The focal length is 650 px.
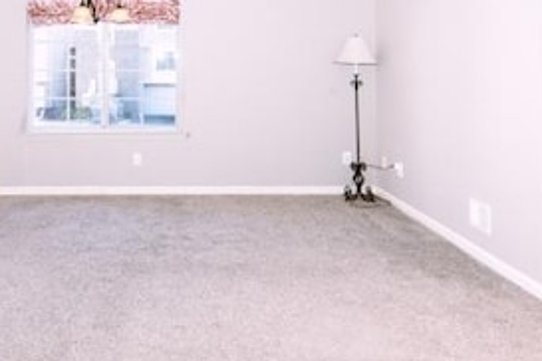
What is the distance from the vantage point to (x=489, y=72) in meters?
4.56

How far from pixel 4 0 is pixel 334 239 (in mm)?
4189

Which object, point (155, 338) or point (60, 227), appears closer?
point (155, 338)

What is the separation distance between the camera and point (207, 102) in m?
6.98

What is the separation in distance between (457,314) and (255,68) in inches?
161

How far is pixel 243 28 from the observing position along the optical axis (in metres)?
6.99

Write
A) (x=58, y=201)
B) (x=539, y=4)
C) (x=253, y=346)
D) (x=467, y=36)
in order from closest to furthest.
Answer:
(x=253, y=346) < (x=539, y=4) < (x=467, y=36) < (x=58, y=201)

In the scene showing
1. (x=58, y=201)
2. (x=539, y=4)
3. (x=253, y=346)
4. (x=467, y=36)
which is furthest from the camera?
(x=58, y=201)

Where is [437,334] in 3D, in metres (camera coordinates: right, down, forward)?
(0.77, 0.74, 3.31)

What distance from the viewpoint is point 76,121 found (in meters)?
6.88

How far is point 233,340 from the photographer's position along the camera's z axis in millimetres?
3072

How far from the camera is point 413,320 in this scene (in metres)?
3.48

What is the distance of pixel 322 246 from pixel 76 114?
3374 mm

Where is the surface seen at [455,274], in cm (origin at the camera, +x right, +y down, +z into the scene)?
(111, 59, 436)

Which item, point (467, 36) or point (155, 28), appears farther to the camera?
point (155, 28)

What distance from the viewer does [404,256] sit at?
474 cm

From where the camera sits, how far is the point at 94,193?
6774 mm

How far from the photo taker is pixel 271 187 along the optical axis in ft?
23.5

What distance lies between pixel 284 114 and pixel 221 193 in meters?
1.09

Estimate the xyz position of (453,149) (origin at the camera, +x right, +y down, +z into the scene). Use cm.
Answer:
(132, -23, 523)

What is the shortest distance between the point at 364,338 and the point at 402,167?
353cm

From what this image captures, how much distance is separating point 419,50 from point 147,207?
9.18 feet

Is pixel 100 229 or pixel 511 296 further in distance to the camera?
pixel 100 229
